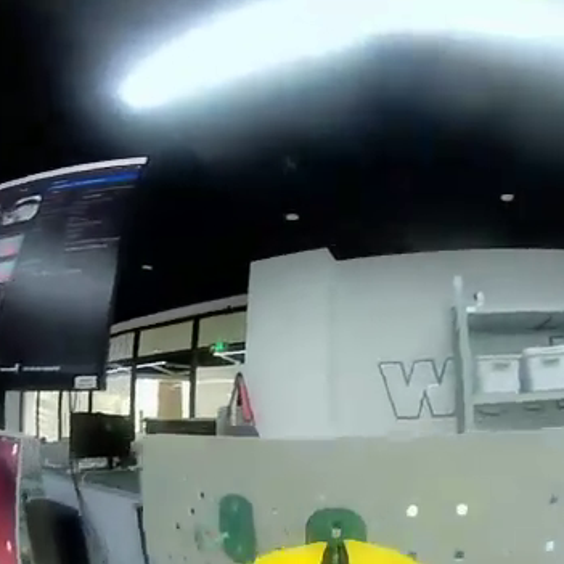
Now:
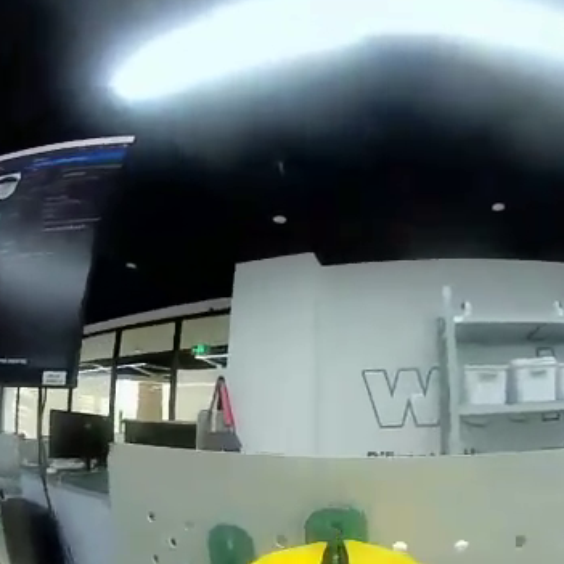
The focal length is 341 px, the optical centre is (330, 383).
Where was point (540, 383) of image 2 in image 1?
[553, 371]
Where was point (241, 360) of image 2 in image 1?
[259, 356]
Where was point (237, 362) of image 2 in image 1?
[254, 358]
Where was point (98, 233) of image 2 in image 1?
[120, 250]
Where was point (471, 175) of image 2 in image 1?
[478, 167]
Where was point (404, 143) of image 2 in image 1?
[409, 138]
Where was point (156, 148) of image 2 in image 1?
[168, 155]
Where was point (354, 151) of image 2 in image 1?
[360, 148]
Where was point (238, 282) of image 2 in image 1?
[254, 279]
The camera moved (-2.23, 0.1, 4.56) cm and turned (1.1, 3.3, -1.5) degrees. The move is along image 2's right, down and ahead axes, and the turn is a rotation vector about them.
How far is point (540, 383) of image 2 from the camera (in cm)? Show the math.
In image 1: (553, 371)
Lens distortion: too large to triangulate
Depth ≈ 176.4 cm
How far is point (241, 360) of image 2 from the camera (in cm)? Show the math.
In image 1: (259, 356)
Lens distortion: small
Without the rotation = (259, 356) rotated by (-1.1, -3.3, 1.5) degrees = (239, 360)
Shift in x = 239 − 241 = -2 px, too small to triangulate
Depth ≈ 270.9 cm
